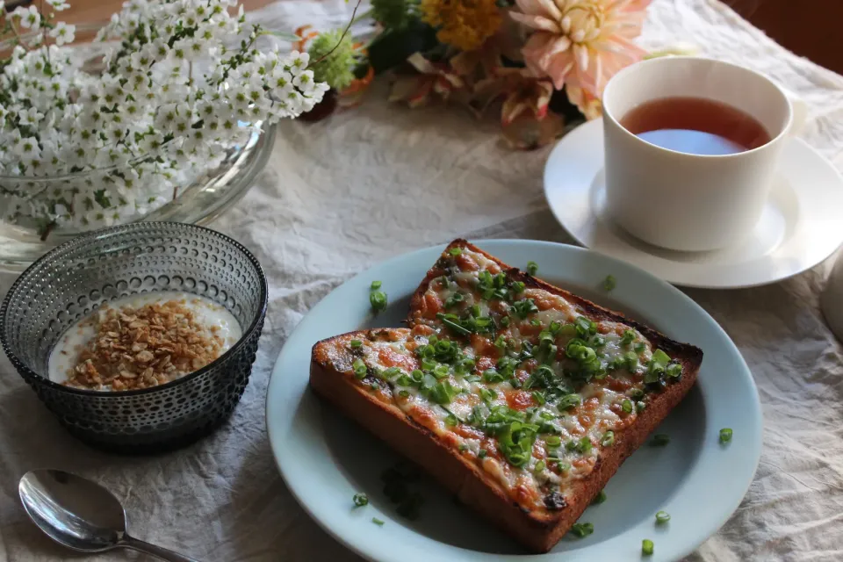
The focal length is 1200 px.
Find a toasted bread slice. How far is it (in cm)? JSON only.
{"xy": [508, 391], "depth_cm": 45.2}
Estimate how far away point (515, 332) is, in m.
0.476
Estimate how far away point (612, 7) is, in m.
0.573
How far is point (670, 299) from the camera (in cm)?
49.1
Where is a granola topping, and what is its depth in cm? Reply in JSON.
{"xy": [143, 342], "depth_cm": 46.8}
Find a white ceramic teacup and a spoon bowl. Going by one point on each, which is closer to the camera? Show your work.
White ceramic teacup: at (690, 178), depth ~ 49.7 cm
Spoon bowl: at (73, 510), depth ~ 44.3 cm
Comparison: 44.3 < 49.7
Closer: spoon bowl
